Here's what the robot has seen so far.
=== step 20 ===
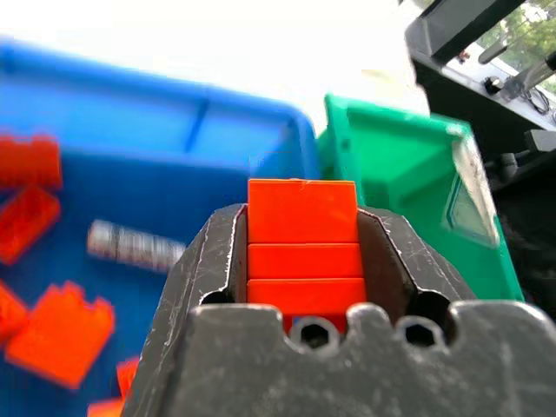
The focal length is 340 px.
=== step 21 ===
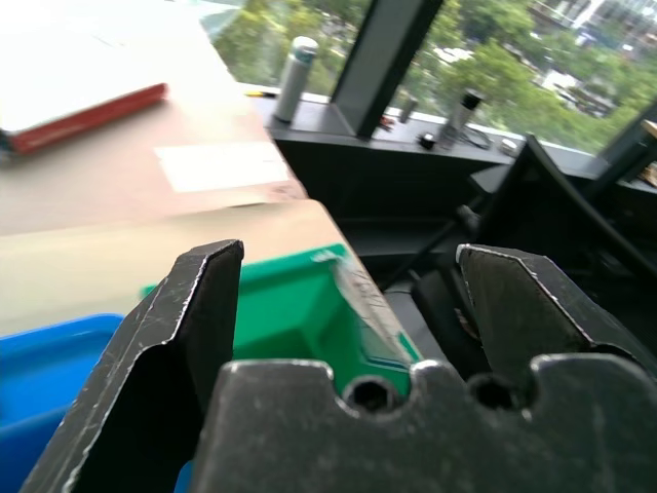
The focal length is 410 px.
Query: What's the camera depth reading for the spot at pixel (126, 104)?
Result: roughly 38.6 cm
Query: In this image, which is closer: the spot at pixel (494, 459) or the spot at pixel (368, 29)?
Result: the spot at pixel (494, 459)
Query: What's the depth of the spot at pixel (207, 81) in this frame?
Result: roughly 48.8 cm
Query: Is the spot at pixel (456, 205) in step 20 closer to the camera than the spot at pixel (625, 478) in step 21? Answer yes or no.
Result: no
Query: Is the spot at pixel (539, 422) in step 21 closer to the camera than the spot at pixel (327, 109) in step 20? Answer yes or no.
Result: yes
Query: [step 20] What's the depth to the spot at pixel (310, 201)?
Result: roughly 9.4 cm
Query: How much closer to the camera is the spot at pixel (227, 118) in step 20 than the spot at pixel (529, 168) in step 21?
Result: 59.1 cm
